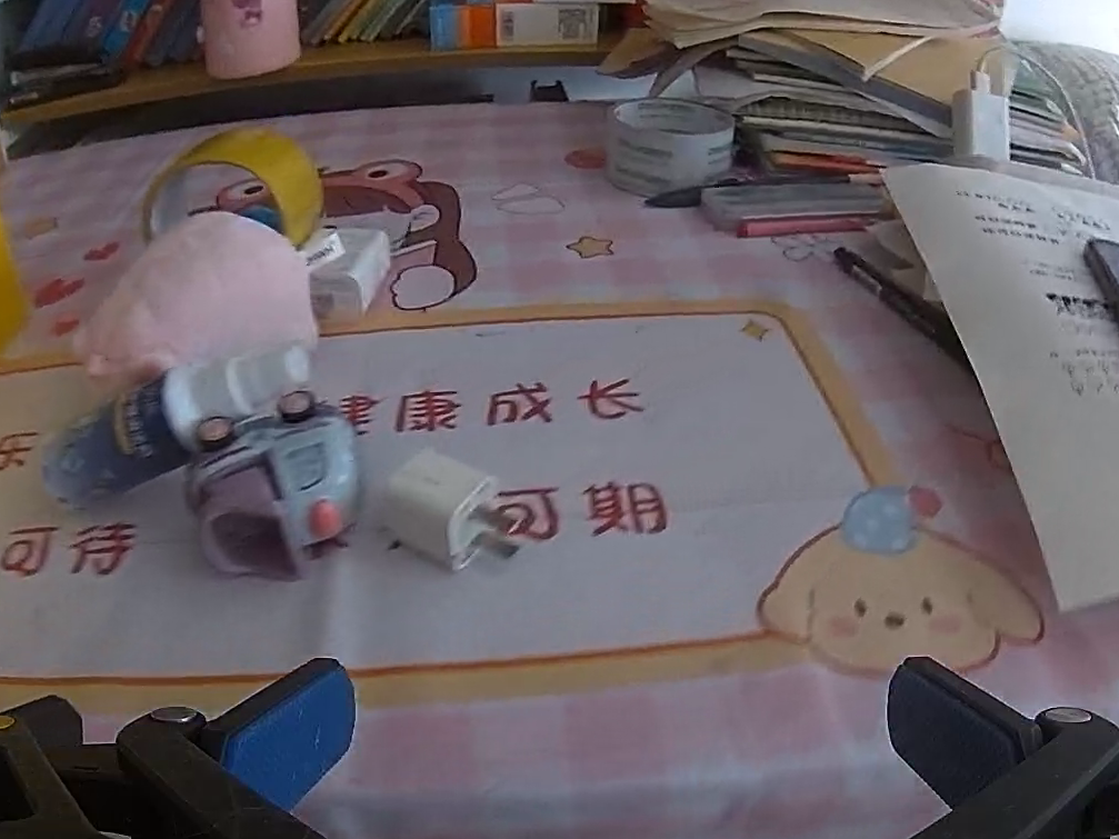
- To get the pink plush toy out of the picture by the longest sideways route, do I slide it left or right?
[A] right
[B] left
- A
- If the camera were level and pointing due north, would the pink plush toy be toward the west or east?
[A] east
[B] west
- B
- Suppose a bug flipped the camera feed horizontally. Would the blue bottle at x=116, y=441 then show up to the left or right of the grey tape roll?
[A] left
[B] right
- B
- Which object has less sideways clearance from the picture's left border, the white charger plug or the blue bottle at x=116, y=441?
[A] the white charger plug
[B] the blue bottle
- B
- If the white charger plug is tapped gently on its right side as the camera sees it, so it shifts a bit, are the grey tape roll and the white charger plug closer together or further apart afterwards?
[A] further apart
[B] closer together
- A
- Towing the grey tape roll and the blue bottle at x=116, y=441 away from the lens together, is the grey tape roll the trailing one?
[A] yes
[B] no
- B
